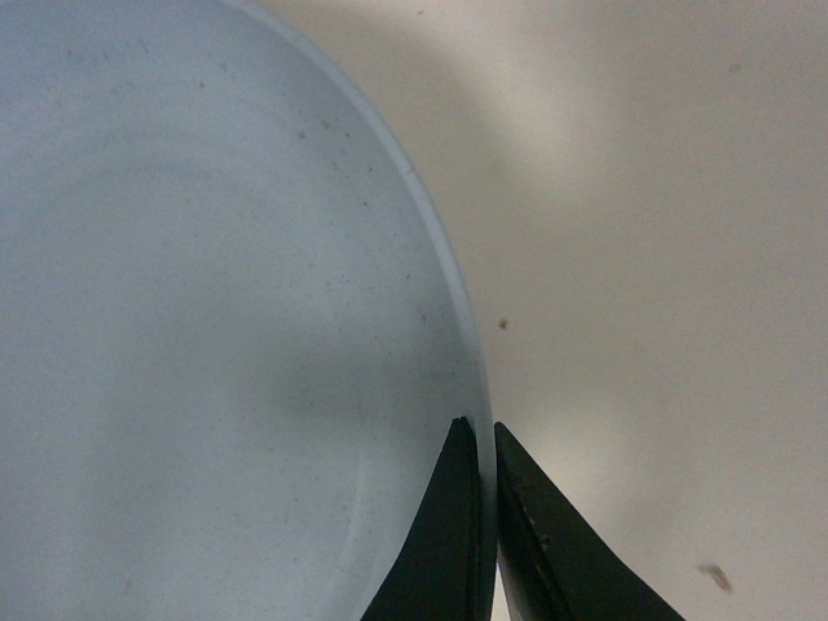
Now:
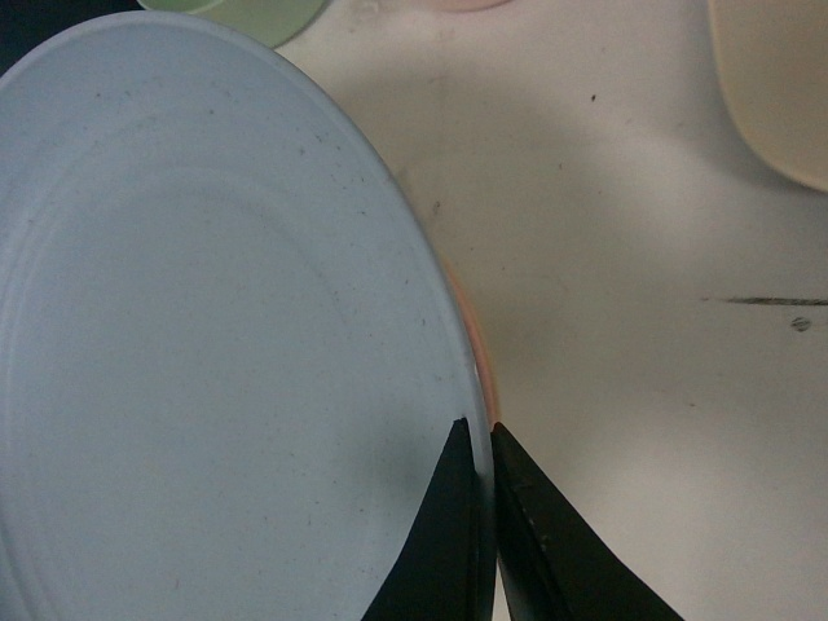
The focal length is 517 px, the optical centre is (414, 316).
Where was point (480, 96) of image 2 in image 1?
out of view
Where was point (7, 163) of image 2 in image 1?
out of view
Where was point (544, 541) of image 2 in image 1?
on the gripper
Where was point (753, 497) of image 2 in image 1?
out of view
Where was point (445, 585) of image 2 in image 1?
on the gripper
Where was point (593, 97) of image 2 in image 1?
out of view
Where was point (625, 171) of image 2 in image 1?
out of view
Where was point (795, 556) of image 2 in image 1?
out of view
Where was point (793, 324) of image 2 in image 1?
out of view
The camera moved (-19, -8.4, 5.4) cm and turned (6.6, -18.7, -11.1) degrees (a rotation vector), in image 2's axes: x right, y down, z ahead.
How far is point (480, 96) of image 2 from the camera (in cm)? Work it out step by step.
Match in image 1: out of view, so can't triangulate
Estimated depth ~ 22.9 cm
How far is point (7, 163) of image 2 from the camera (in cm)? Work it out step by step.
Match in image 1: out of view, so can't triangulate
Estimated depth ~ 16.4 cm
